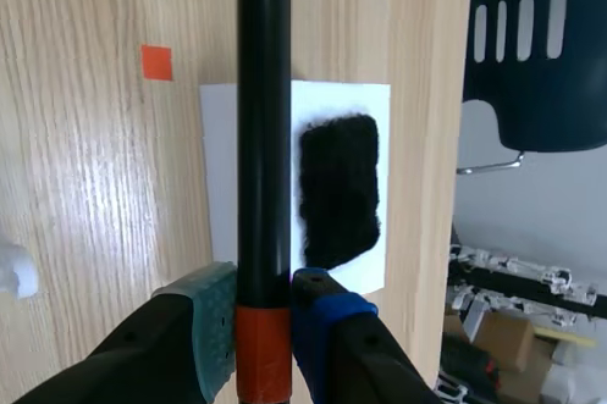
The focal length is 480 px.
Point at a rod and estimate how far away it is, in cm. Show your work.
Pixel: (263, 347)
Endpoints: (238, 273), (290, 273)
Size in pixels = 290 − 238 = 52 px
True size ≈ 1.2 cm
Depth = focal length × true size / size in pixels = 480 × 1.2 / 52 = 11.1 cm
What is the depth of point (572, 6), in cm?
83.0
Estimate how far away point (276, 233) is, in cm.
11.3
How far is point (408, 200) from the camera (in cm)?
52.5
